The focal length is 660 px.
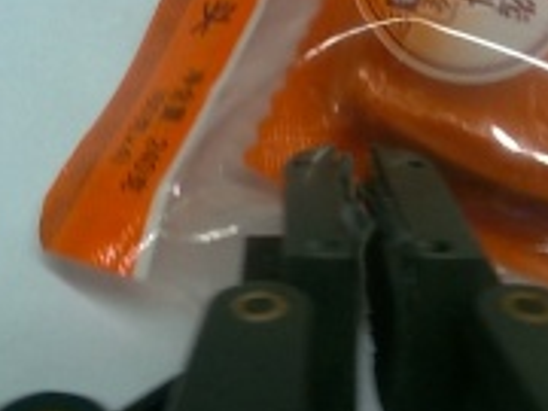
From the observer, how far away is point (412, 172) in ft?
0.29

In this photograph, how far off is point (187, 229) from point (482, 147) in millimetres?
49

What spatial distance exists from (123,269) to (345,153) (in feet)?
0.15

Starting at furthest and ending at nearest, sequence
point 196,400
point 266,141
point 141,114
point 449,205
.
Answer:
1. point 141,114
2. point 266,141
3. point 449,205
4. point 196,400

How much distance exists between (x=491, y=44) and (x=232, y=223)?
51 millimetres

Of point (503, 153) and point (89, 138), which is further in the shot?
point (89, 138)

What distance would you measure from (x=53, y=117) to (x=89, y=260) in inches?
1.20

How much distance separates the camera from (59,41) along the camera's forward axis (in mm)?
134

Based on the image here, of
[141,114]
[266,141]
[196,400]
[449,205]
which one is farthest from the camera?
[141,114]

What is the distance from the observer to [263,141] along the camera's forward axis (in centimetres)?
10.2

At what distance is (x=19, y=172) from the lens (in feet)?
0.41

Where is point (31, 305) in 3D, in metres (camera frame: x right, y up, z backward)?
(-0.042, -0.017, -0.117)

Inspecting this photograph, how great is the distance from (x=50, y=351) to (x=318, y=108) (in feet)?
0.20

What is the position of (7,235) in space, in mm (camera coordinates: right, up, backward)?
(-48, -5, -121)

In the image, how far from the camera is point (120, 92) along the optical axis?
129 mm

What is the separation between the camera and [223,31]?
0.12 m

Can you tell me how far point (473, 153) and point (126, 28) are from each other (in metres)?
0.07

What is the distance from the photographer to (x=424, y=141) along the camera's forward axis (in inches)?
3.80

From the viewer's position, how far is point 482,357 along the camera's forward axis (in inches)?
2.62

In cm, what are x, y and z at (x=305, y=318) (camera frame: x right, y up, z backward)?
(0.3, -1.2, -7.0)

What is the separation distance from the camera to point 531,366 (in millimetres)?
61

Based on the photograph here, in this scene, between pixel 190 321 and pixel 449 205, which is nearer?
pixel 449 205

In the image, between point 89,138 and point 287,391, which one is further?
point 89,138
